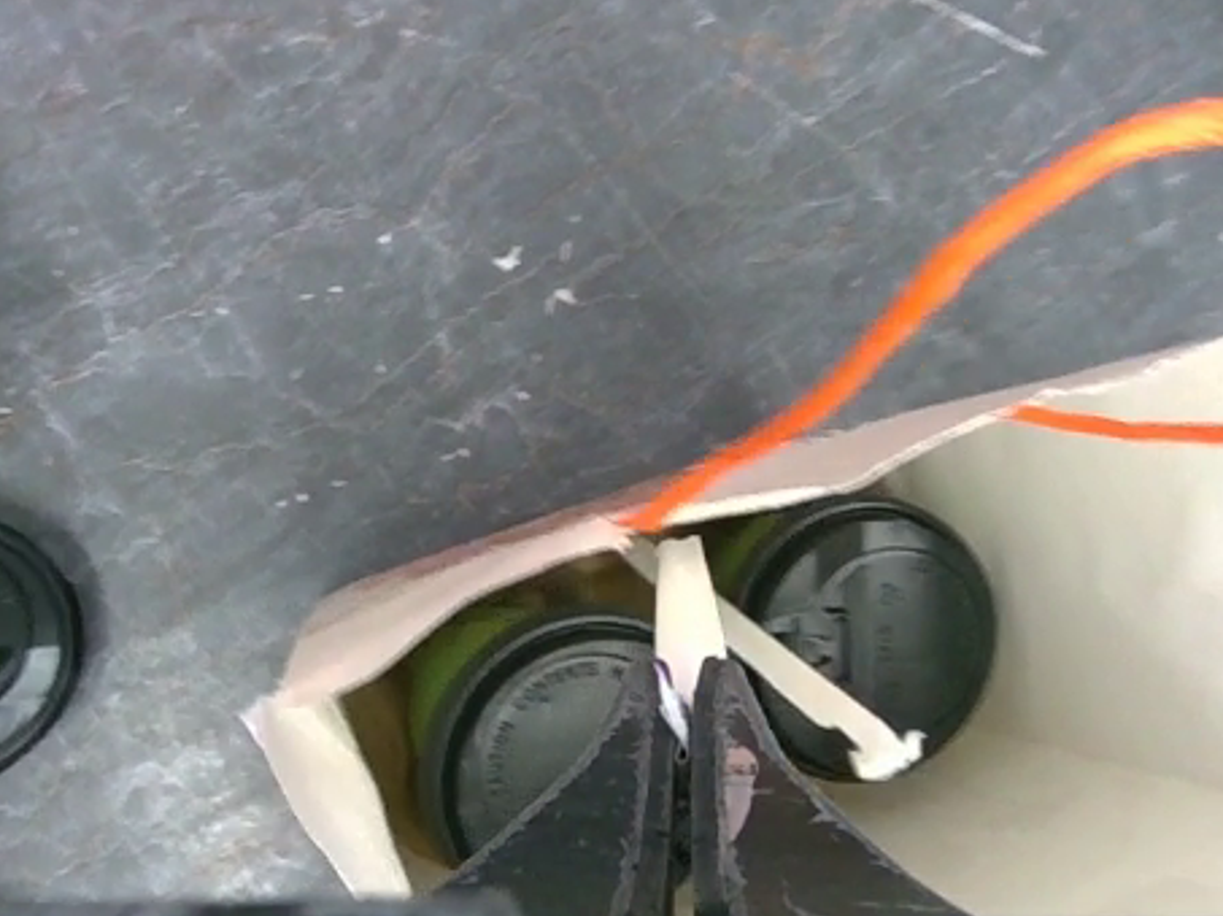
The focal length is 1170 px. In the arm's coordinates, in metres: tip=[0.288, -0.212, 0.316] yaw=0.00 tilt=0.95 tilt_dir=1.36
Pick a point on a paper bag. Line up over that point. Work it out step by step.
Paper bag: pixel (1194, 771)
Where the gripper would land: (521, 633)
Gap right in the picture ~ 0.162 m
Gap up in the picture ~ -0.036 m
Picture right, in the arm's axes = (cos(yaw), sin(yaw)) = (cos(0.00), sin(0.00)) = (1.000, 0.000)
Picture up, in the arm's axes = (-sin(yaw), cos(yaw)) = (0.000, 1.000)
Move = gap right * picture right + gap up * picture up = 0.162 * (1.000, 0.000) + (-0.036) * (0.000, 1.000) = (0.162, -0.036) m
Goal = tip + move = (0.288, -0.212) + (0.162, -0.036) = (0.450, -0.248) m
Distance to move = sqrt(0.162**2 + (-0.036)**2) = 0.166 m
Lined up already (within 0.02 m)? 0.166 >= 0.02, so no
